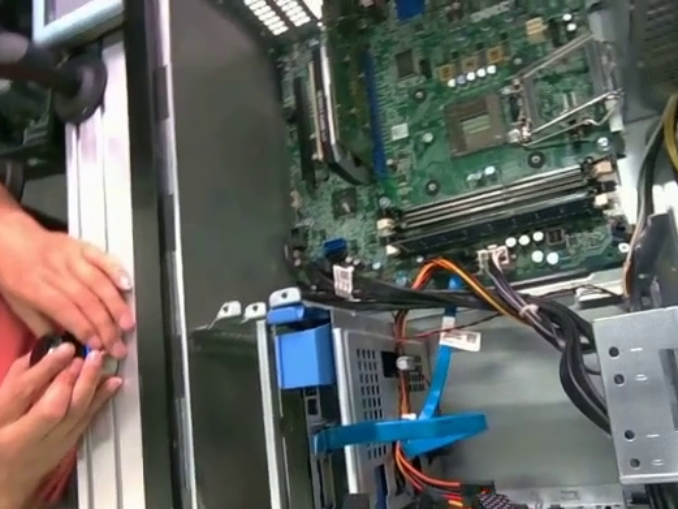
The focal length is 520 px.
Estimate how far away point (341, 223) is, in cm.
41.0
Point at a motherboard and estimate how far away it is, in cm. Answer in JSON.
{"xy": [452, 136], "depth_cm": 38.1}
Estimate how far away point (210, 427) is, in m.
0.296
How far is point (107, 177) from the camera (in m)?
0.551
